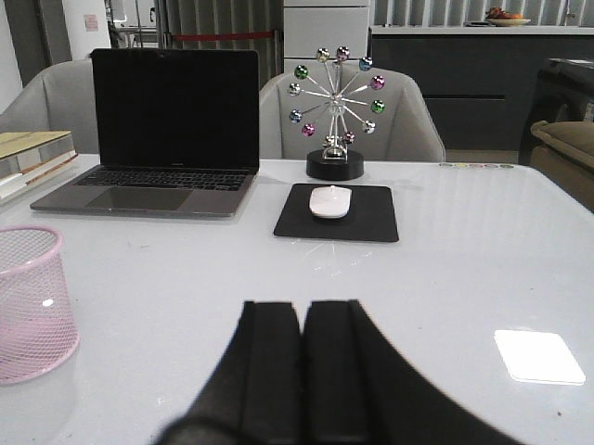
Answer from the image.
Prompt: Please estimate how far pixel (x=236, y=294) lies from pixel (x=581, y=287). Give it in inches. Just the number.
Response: 14.1

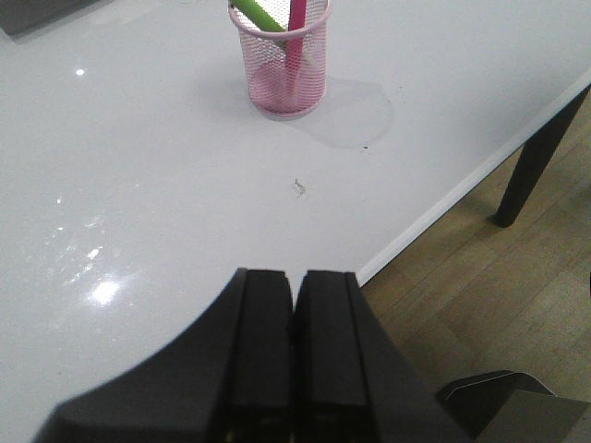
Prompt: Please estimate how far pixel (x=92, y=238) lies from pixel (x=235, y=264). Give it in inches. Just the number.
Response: 5.0

